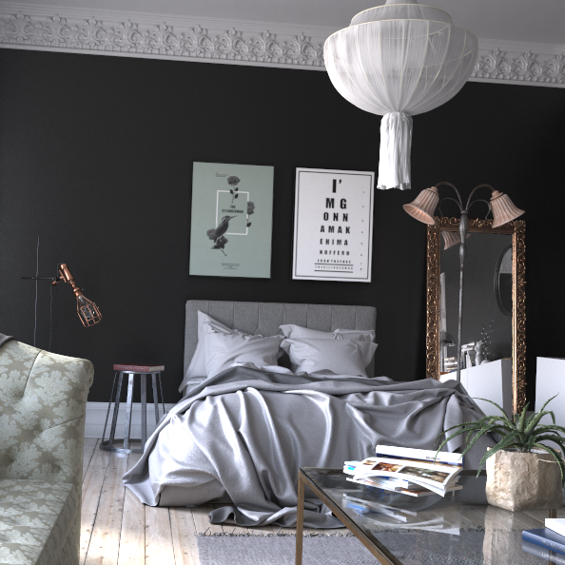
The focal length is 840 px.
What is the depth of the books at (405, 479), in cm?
301.6
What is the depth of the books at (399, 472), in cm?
303.4
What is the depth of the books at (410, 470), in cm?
296.5
